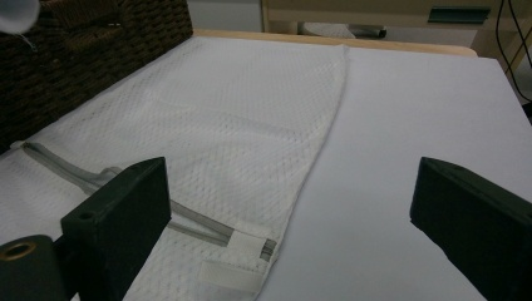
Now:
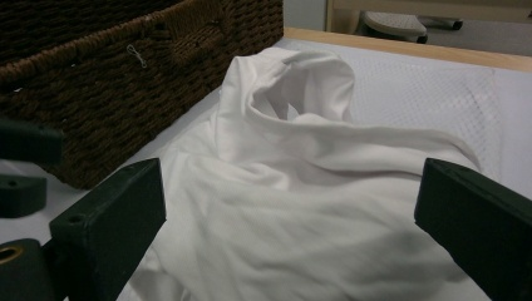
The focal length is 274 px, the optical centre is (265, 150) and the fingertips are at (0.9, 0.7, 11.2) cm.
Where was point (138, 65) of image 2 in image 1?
[28, 49]
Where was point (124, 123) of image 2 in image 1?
[19, 103]
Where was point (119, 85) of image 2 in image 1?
[9, 67]
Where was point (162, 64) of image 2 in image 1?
[56, 50]
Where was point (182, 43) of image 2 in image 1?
[78, 33]
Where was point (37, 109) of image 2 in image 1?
out of view
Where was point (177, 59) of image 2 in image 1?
[72, 46]
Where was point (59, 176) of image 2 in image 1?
out of view
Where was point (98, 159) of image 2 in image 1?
out of view
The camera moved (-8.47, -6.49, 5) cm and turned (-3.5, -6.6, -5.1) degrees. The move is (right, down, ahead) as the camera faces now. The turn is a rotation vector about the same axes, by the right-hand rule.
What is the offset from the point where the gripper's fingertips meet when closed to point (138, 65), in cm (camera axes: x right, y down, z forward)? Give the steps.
In image 1: (28, 49)
Lens distortion: small
Without the rotation = (28, 49) rotated by (3.5, 6.6, 5.1) degrees = (83, 21)
Shift in x = 83 - 138 = -55 px
Pixels from centre = 83 - 265 = -182 px
Depth = (focal length * move right - pixels from centre * move ahead) / shift = (274 * (-8.47) - (-182) * 5) / (-55) = (-2320.78 - (-910)) / (-55) = -1410.78 / (-55) = 25.7 cm
Right of the camera = (x - centre x) * depth / focal length = (138 - 265) * 25.7 / 274 = -11.9 cm
Down from the camera = (y - centre y) * depth / focal length = (65 - 150) * 25.7 / 274 = -8.0 cm
From the fingertips = (right, down, depth) - fingertips = (-11.9, -8.0, 25.7) - (0.9, 0.7, 11.2) = (-12.8, -8.7, 14.5) cm
Between the fingers? no
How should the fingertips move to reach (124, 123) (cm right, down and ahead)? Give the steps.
In image 1: (19, 103)
Lens distortion: small
Without the rotation = (19, 103) rotated by (3.5, 6.6, 5.1) degrees = (73, 72)
Shift in x = 73 - 124 = -51 px
Pixels from centre = 73 - 265 = -192 px
Depth = (focal length * move right - pixels from centre * move ahead) / shift = (274 * (-8.47) - (-192) * 5) / (-51) = (-2320.78 - (-960)) / (-51) = -1360.78 / (-51) = 26.7 cm
Right of the camera = (x - centre x) * depth / focal length = (124 - 265) * 26.7 / 274 = -13.7 cm
Down from the camera = (y - centre y) * depth / focal length = (123 - 150) * 26.7 / 274 = -2.6 cm
From the fingertips = (right, down, depth) - fingertips = (-13.7, -2.6, 26.7) - (0.9, 0.7, 11.2) = (-14.6, -3.3, 15.5) cm
Between the fingers? no
